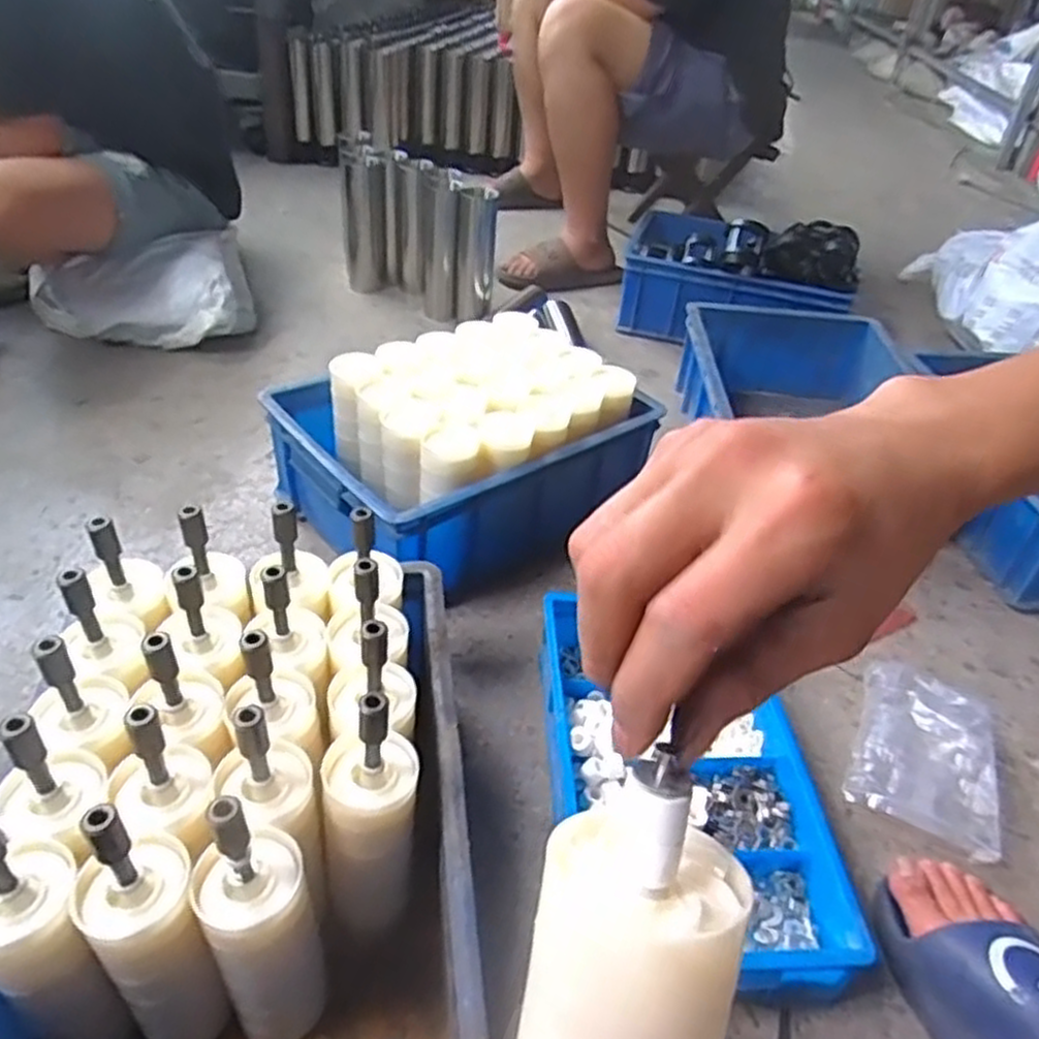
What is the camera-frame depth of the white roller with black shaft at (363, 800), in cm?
52.4
